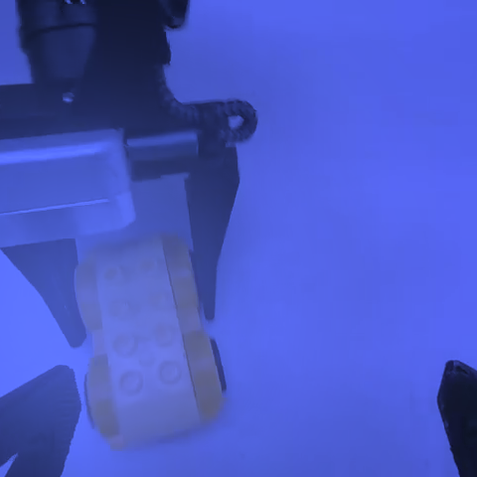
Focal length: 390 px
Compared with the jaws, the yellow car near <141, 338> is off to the left.
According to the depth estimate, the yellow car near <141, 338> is 0.164 metres from the camera.
